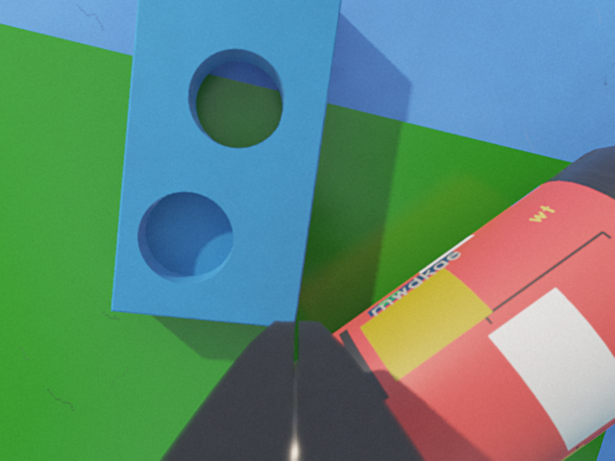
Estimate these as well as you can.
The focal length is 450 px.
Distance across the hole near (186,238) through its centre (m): 0.026 metres
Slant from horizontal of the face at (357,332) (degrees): 86°
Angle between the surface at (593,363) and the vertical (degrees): 83°
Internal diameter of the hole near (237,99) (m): 0.026 metres
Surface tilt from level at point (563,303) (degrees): 37°
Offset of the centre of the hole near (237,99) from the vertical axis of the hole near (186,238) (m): 0.040 metres
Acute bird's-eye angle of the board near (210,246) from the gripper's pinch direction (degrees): 83°
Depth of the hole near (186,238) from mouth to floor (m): 0.009 metres
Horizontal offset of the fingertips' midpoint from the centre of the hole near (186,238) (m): 0.030 metres
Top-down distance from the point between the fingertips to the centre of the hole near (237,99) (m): 0.052 metres
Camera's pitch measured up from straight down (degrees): 11°
